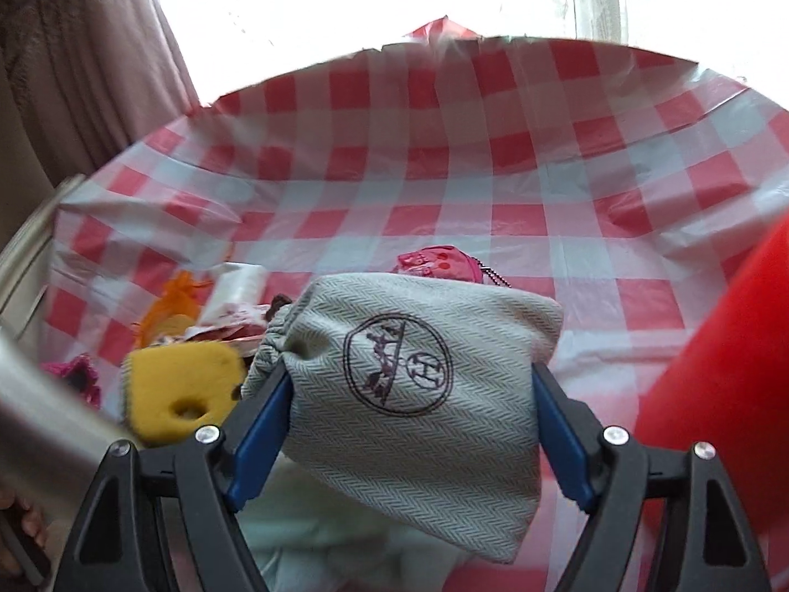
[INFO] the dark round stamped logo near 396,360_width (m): 0.033
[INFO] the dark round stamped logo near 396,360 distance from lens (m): 0.100
